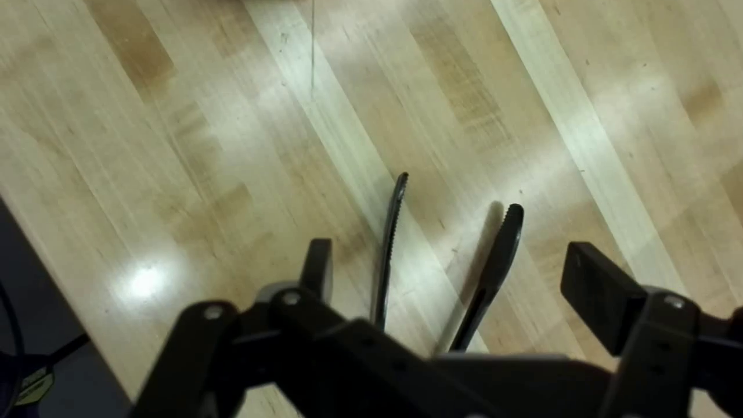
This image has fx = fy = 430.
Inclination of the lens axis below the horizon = 85 degrees
